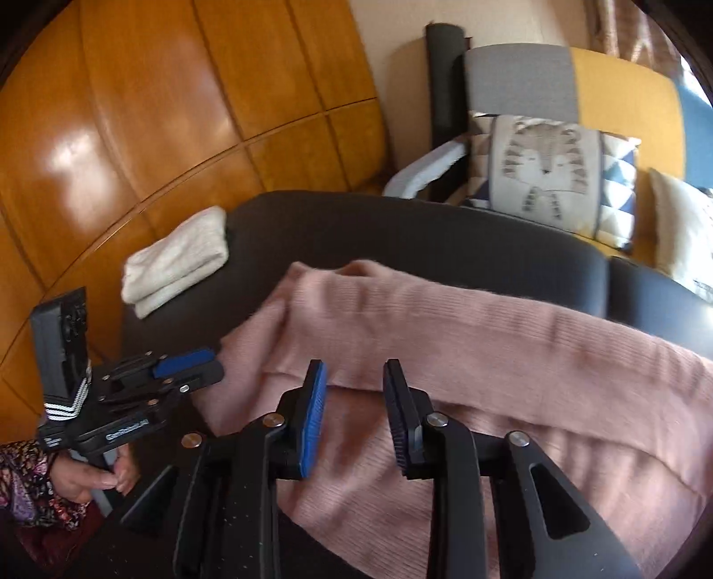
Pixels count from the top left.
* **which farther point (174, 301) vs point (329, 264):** point (174, 301)
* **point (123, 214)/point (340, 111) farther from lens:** point (340, 111)
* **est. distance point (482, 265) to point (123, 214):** 0.837 metres
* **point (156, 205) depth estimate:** 0.607 metres
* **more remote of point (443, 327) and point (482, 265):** point (482, 265)
